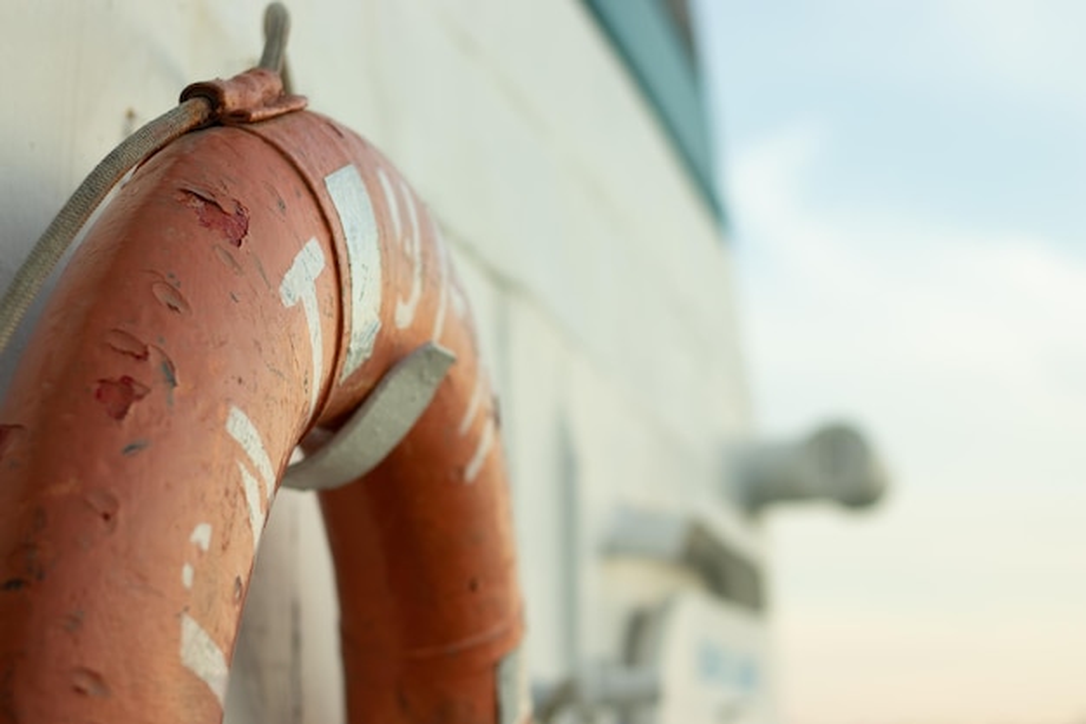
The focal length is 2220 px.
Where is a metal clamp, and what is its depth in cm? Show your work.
Location: (375, 422)
Edges: (294, 488), (448, 351)
Span in the image = √((448 - 294)² + (488 - 351)²) = 206 px
Real span ≈ 9.5 cm
Depth = focal length · real span / span in the image = 2220 · 9.5 / 206 = 102.4 cm
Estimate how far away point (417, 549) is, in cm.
108.7
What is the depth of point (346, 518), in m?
1.089
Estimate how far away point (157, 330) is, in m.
0.834
